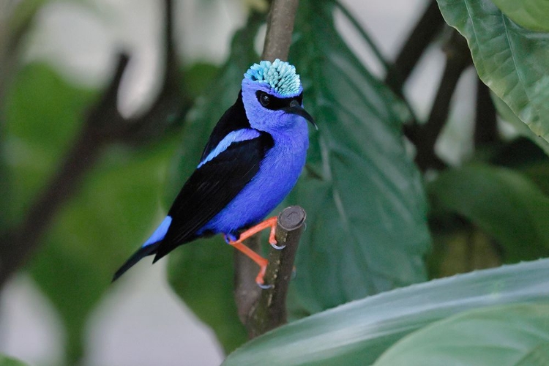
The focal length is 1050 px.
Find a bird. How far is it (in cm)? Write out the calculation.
Pixel: (240, 168)
Endpoints: (113, 280), (299, 78)
Apparent size = √((299 − 113)² + (280 − 78)²) = 275 px
Actual size ≈ 10.6 cm
Depth = focal length × actual size / apparent size = 1050 × 10.6 / 275 = 40.5 cm
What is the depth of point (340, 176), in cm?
47.9
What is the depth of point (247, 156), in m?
0.403
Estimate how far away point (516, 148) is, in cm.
57.8
